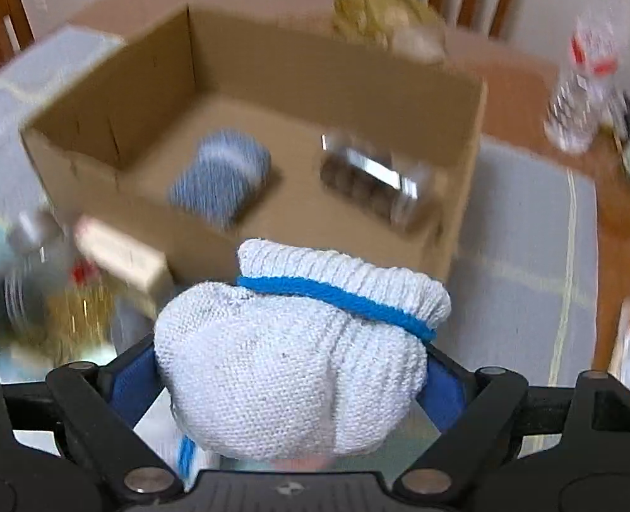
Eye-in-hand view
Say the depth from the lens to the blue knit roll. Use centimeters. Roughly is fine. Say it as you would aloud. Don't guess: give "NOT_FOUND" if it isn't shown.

thirty-six centimetres

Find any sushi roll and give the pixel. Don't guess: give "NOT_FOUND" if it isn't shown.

NOT_FOUND

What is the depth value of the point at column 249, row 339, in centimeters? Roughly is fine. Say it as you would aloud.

eleven centimetres

